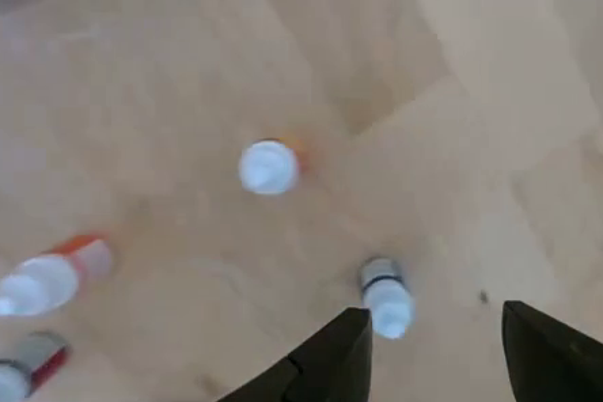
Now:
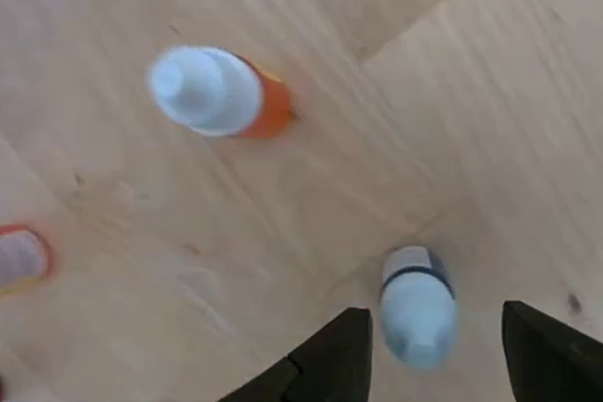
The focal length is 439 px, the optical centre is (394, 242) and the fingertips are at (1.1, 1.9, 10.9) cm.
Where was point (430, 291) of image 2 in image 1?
[396, 292]
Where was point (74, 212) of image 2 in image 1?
[137, 225]
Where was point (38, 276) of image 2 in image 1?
[108, 272]
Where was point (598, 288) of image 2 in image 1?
[499, 288]
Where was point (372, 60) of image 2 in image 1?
[361, 135]
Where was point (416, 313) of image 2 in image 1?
[388, 309]
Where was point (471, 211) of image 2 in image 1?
[420, 235]
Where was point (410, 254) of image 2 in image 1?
[381, 265]
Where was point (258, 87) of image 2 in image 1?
[295, 159]
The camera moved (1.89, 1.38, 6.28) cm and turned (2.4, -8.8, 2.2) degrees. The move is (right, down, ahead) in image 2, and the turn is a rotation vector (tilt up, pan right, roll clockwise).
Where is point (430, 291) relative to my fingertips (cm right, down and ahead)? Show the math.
Match in image 1: (396, 292)
Lens distortion: small
Without the rotation = (396, 292) rotated by (-2.4, 8.8, -2.2) degrees = (467, 310)
Shift in x = 467 - 430 = 37 px
Pixels from centre = 467 - 394 = 73 px
Depth = (focal length * move right - pixels from centre * move ahead) / shift = (439 * 1.89 - 73 * 6.28) / 37 = (829.71 - 458.44) / 37 = 371.27 / 37 = 10.0 cm
Right of the camera = (x - centre x) * depth / focal length = (430 - 394) * 10.0 / 439 = 0.8 cm
Down from the camera = (y - centre y) * depth / focal length = (291 - 242) * 10.0 / 439 = 1.1 cm
Offset = (right, down, depth) - fingertips = (0.8, 1.1, 10.0) - (1.1, 1.9, 10.9) = (-0.3, -0.8, -0.9) cm
Would closing now pinch that exact spot? yes
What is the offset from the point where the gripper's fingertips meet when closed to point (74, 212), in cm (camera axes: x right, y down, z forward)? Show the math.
Match in image 1: (137, 225)
Lens distortion: small
Without the rotation = (137, 225) rotated by (-2.4, 8.8, -2.2) degrees = (221, 252)
Shift in x = 221 - 74 = 147 px
Pixels from centre = 221 - 394 = -173 px
Depth = (focal length * move right - pixels from centre * move ahead) / shift = (439 * 1.89 - (-173) * 6.28) / 147 = (829.71 - (-1086.44)) / 147 = 1916.15 / 147 = 13.0 cm
Right of the camera = (x - centre x) * depth / focal length = (74 - 394) * 13.0 / 439 = -9.5 cm
Down from the camera = (y - centre y) * depth / focal length = (212 - 242) * 13.0 / 439 = -0.9 cm
Offset = (right, down, depth) - fingertips = (-9.5, -0.9, 13.0) - (1.1, 1.9, 10.9) = (-10.6, -2.8, 2.1) cm
Would closing now pinch that exact spot? no
